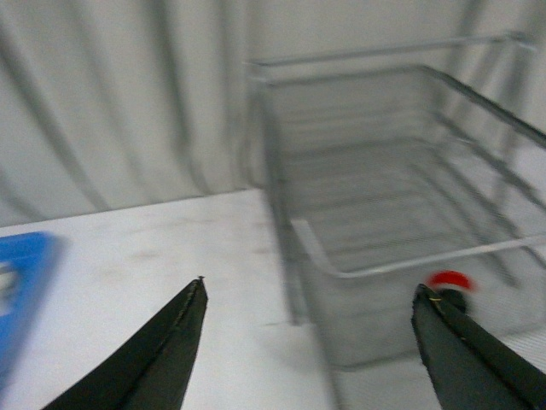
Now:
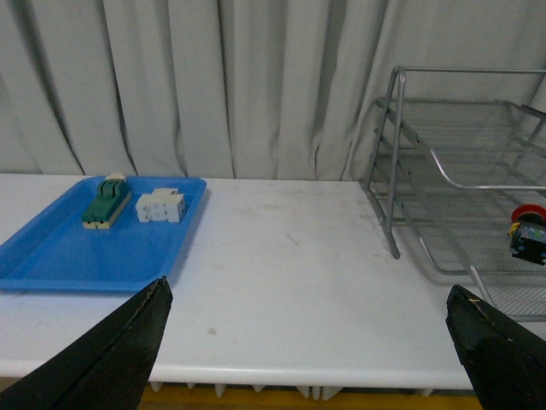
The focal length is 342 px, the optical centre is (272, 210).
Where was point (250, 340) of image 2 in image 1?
out of view
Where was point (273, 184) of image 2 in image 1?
[151, 212]
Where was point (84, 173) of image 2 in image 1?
out of view
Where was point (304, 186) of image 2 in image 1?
[191, 210]
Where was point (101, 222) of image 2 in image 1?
out of view
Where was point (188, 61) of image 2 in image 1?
out of view
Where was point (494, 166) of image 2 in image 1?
[419, 148]
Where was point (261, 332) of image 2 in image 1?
out of view
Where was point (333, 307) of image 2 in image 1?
out of view
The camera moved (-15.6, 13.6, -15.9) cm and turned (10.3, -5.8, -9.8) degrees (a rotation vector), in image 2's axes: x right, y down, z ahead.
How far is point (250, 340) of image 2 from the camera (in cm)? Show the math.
In image 1: out of view, so can't triangulate
Depth by eye: about 39.7 cm
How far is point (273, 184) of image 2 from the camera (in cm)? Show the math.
In image 1: (151, 212)
Lens distortion: small
Corrected for the turn = (151, 212) rotated by (-10.3, 5.8, 9.8) degrees = (184, 255)
Parallax in x = 184 - 273 = -89 px
Pixels from centre = 184 - 272 = -88 px
Depth = (focal length * move right - pixels from centre * move ahead) / parallax = (342 * (-15.6) - (-88) * (-15.9)) / (-89) = (-5335.2 - 1399.2) / (-89) = -6734.4 / (-89) = 75.7 cm
